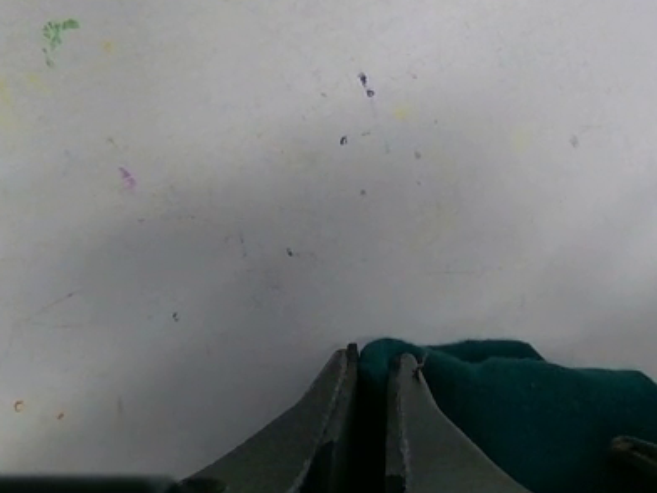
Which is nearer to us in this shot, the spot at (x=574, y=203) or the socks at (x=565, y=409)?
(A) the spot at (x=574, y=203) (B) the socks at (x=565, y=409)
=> B
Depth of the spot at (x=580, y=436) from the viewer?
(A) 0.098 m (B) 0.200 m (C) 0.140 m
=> C
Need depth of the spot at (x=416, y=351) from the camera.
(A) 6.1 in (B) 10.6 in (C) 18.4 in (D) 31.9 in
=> A
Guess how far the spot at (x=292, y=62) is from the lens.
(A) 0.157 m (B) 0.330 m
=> A
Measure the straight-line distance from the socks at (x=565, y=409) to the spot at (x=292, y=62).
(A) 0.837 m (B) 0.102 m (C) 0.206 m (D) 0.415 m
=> B
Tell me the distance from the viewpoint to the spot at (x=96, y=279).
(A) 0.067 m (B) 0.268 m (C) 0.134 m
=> C
